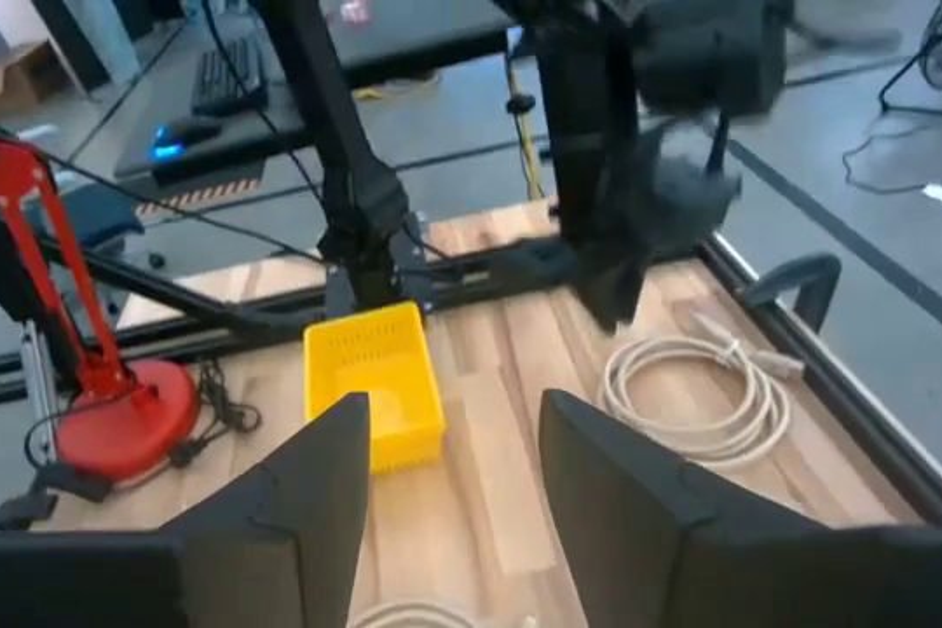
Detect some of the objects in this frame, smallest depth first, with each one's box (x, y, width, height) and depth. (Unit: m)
1. coiled white cable: [602, 312, 200, 159], 0.467 m
2. yellow plastic basket: [304, 302, 141, 172], 0.585 m
3. black computer mouse: [155, 115, 67, 32], 1.035 m
4. black keyboard: [192, 37, 75, 80], 1.122 m
5. blue office chair: [23, 183, 143, 133], 1.973 m

